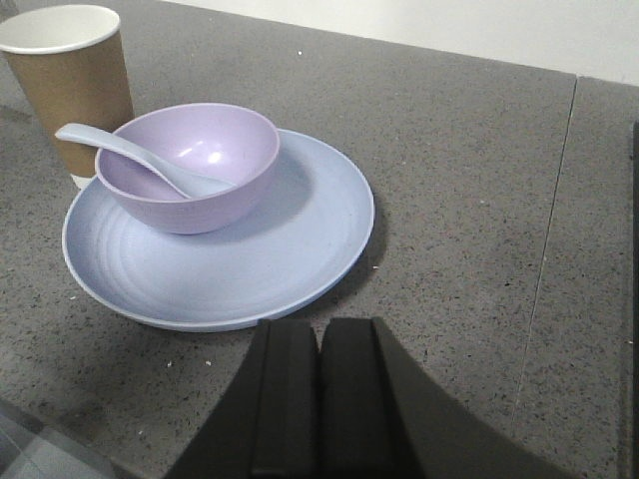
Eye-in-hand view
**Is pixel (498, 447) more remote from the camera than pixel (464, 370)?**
No.

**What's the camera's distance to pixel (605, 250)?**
Roughly 37.2 centimeters.

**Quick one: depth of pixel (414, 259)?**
Roughly 36.2 centimeters.

